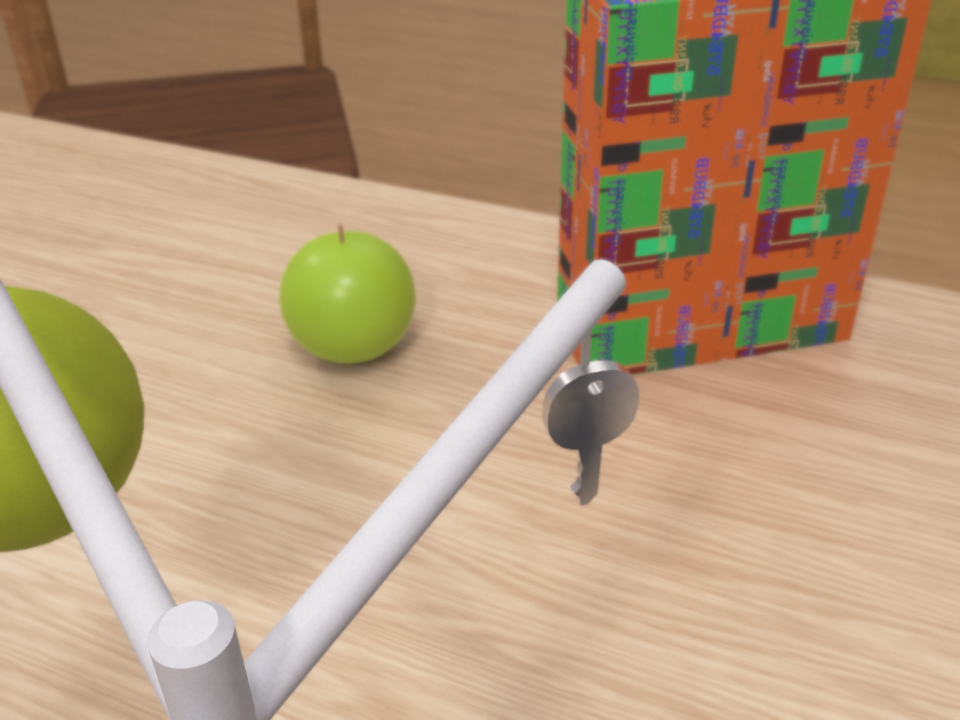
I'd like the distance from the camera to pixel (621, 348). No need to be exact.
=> 54 cm
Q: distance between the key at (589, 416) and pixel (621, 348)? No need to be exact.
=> 31 cm
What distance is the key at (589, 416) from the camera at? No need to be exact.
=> 24 cm
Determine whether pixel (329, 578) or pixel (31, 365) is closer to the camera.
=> pixel (329, 578)
